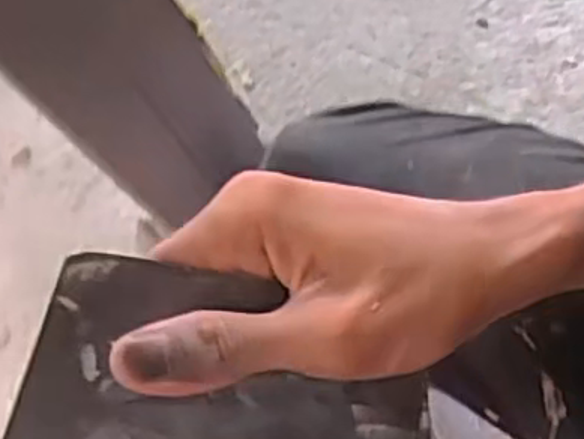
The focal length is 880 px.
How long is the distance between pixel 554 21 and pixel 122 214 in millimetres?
477

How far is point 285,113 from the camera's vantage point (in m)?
0.903

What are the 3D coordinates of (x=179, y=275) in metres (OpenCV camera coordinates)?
(-0.032, 0.017, 0.274)

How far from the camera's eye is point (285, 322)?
0.259 metres

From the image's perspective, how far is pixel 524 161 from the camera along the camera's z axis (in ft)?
1.545

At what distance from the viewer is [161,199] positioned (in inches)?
26.33

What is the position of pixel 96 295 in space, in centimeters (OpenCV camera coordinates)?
(-5.4, 2.2, 26.6)

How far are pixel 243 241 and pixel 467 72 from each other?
2.191 feet

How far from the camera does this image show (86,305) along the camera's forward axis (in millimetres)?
264

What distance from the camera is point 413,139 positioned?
0.495 metres

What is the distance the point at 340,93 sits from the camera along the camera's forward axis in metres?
0.908

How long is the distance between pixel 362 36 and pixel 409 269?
2.317 feet

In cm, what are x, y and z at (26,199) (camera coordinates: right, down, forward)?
(-24.8, -1.7, 92.5)

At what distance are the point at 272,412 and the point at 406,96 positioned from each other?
64.8 cm

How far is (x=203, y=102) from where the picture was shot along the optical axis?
2.121ft

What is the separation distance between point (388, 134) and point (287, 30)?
47.0 cm

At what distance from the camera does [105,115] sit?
0.590 metres
